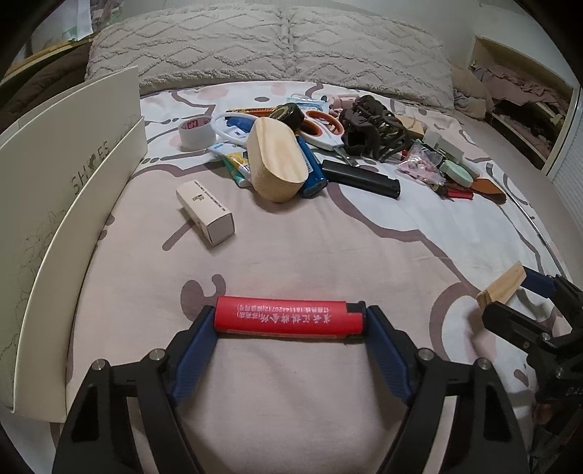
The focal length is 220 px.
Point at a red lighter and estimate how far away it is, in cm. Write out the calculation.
Position in the image: (288, 320)
Endpoints: (288, 338), (290, 299)
Size in pixels = sqrt((290 - 288)^2 + (338 - 299)^2) = 39 px
Actual size: about 1.9 cm
Depth = focal length * actual size / size in pixels = 220 * 1.9 / 39 = 10.7 cm
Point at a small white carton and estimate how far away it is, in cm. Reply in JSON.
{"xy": [205, 212], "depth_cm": 13.2}
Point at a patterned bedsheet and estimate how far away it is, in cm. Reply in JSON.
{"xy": [328, 255], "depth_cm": 13.9}
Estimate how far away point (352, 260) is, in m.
0.14
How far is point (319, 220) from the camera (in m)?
0.16
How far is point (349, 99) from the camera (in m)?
0.27
